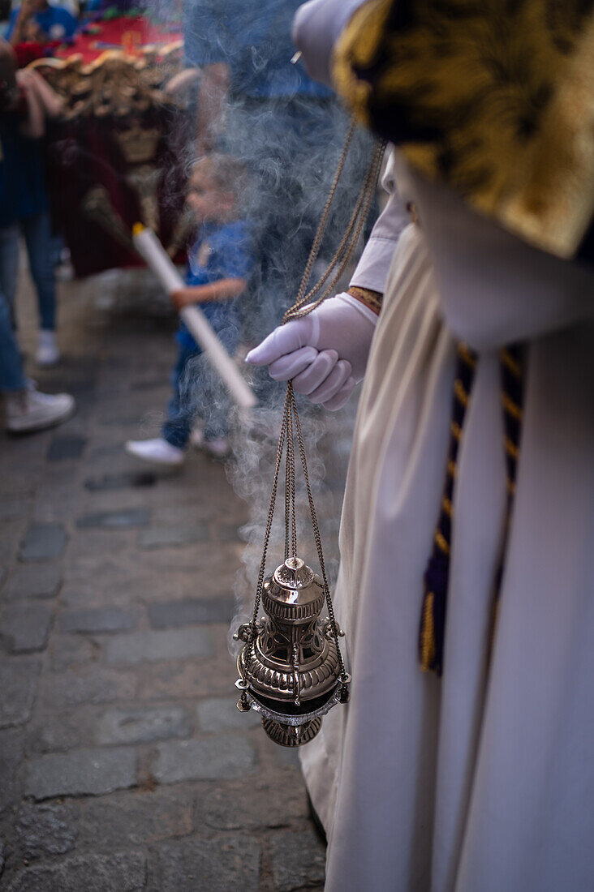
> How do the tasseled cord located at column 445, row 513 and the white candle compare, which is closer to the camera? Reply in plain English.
That would be the tasseled cord.
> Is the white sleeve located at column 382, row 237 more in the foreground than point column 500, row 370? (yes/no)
no
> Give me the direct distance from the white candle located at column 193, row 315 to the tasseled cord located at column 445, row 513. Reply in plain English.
Estimated: 158 cm.
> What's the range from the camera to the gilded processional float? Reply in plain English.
389 cm.
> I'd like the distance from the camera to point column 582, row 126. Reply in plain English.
115 cm from the camera.
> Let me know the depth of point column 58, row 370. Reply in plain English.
About 401 cm.
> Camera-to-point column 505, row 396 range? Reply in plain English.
Looks like 131 cm.
